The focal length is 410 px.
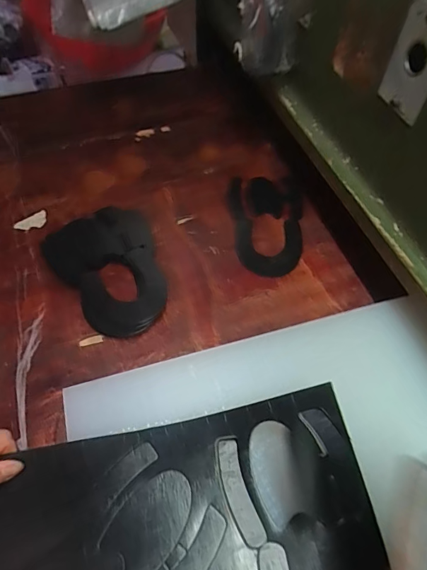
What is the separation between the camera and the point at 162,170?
2.087 ft

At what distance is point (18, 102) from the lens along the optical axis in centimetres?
73.9

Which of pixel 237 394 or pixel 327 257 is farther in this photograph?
pixel 327 257

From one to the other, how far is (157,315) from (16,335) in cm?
16.2

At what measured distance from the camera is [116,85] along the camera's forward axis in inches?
30.18

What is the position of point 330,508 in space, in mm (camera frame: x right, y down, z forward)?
(96, 184, 336)

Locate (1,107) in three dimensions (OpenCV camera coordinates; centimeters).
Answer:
(-38.7, -32.4, 74.3)

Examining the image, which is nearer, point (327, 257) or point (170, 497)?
point (170, 497)

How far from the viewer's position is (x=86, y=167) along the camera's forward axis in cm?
63.4

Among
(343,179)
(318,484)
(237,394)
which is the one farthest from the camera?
(343,179)

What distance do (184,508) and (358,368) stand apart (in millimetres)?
206

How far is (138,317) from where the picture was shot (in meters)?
0.475

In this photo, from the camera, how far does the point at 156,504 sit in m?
0.346

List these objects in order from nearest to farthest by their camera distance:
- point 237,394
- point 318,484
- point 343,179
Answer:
point 318,484 < point 237,394 < point 343,179

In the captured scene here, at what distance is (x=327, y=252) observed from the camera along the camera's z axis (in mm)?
542

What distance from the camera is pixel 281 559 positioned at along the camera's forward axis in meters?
0.322

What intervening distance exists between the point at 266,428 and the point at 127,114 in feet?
1.910

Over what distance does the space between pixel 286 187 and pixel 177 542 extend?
0.465 metres

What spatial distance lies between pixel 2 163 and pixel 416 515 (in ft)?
2.244

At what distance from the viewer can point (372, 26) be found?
40.5 centimetres

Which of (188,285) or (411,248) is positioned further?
(188,285)

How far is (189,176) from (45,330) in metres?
0.310

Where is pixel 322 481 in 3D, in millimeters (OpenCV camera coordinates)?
(91, 165, 344)
